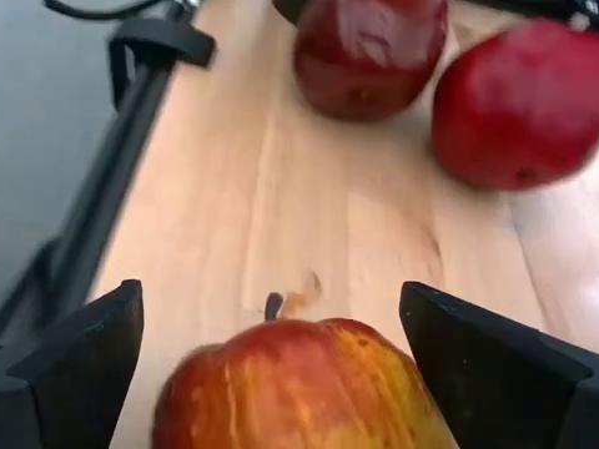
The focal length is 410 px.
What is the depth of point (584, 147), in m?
0.178
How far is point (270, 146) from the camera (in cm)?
22.0
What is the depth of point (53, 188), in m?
1.097
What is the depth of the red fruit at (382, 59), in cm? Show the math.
Physical size ≈ 7.2 cm
Edge pixels: (293, 59), (437, 59)
Apparent size = 437 − 293 = 144 px
Depth = focal length × physical size / apparent size = 410 × 7.2 / 144 = 20.5 cm
